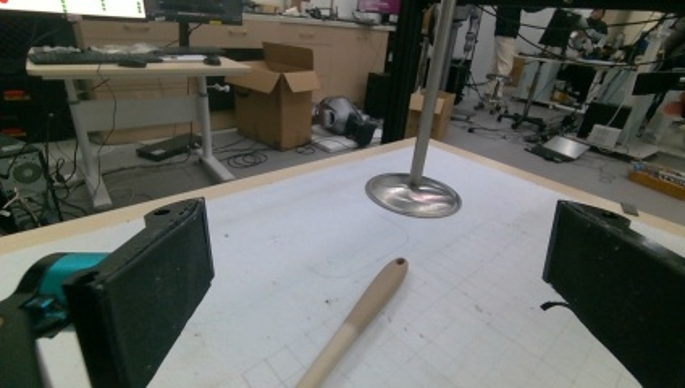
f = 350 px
[request] Depth to the handle at column 356, row 319, please.
A. 0.302m
B. 0.106m
C. 0.509m
D. 0.179m
[reply] A. 0.302m
[request] What's the camera depth reading for the spot at column 268, row 107?
A. 4.269m
B. 2.378m
C. 13.762m
D. 7.665m
[reply] B. 2.378m
[request] Under 1.4m from the camera, the spot at column 571, row 128?
A. No
B. Yes
[reply] A. No
